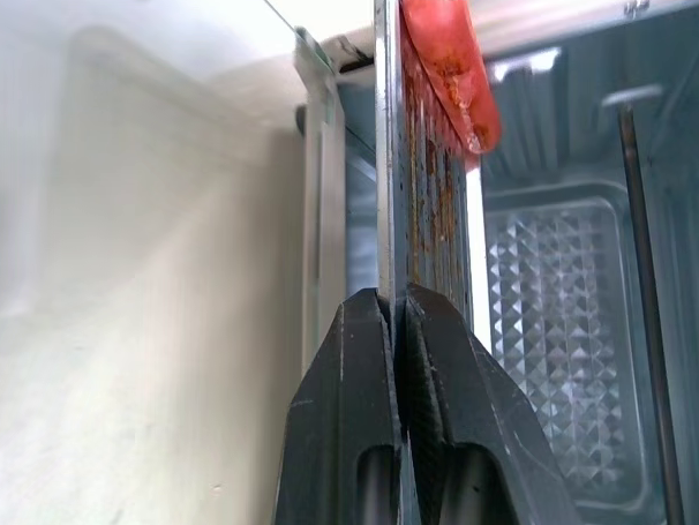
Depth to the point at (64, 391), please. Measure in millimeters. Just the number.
157

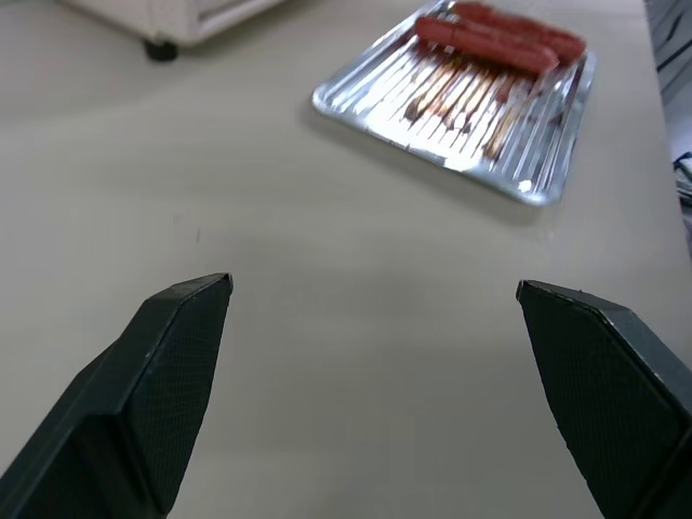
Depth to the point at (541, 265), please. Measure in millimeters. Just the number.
197

